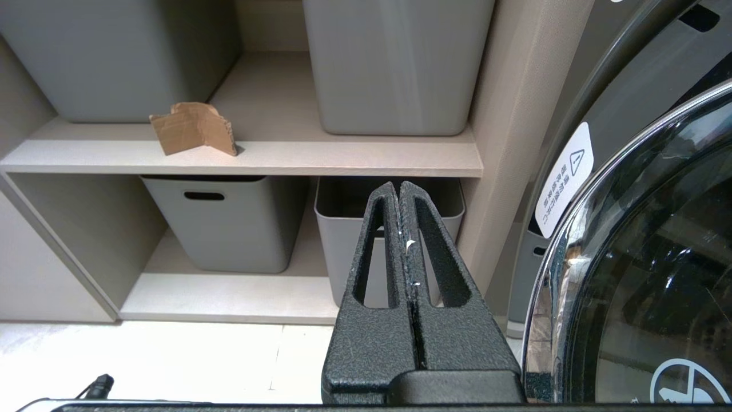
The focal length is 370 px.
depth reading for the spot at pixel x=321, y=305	81.0 centimeters.
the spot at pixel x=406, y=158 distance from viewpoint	54.0 centimeters.
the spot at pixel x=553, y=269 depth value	29.1 centimeters.
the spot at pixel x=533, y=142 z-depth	42.0 centimeters.
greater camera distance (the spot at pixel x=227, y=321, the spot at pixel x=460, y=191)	The spot at pixel x=227, y=321.
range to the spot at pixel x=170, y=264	87.9 centimeters.
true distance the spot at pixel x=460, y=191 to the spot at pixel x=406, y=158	13.6 centimeters.
